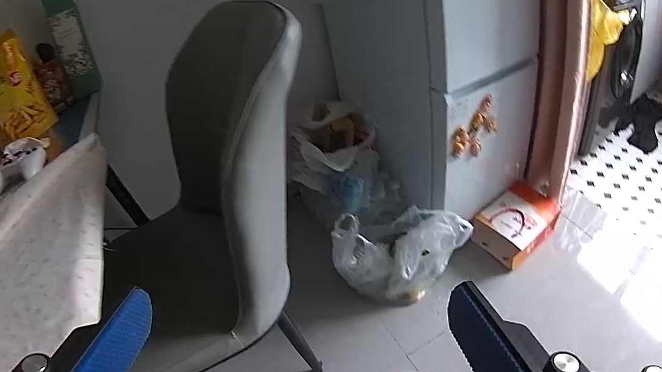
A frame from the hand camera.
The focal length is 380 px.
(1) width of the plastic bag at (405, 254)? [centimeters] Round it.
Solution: I'd put it at 33 centimeters.
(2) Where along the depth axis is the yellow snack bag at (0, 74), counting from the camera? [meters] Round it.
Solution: Close to 0.67 meters.
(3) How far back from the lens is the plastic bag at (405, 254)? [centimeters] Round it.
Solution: It's 93 centimeters away.
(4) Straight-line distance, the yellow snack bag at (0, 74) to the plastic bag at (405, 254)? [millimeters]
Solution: ~1124 millimeters
